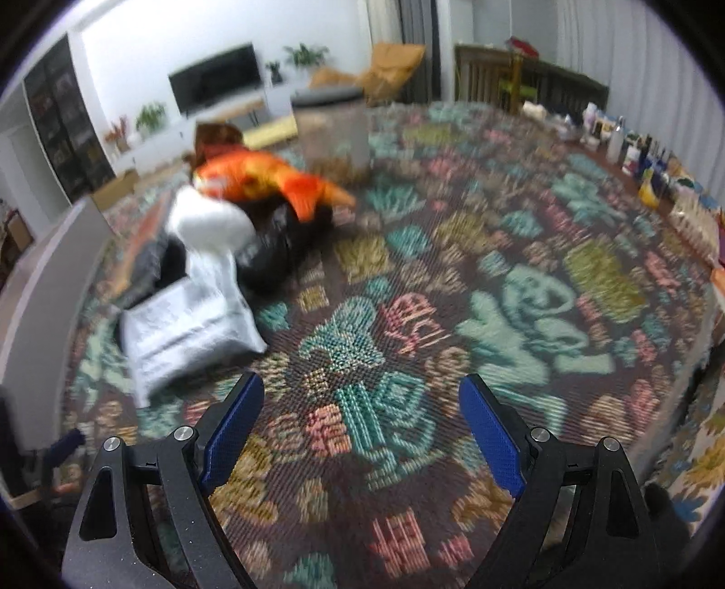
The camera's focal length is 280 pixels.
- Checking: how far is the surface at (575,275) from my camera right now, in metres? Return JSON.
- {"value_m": 0.193}
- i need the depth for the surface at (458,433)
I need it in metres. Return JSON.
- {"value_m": 0.136}
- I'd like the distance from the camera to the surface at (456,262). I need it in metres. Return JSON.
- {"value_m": 0.214}
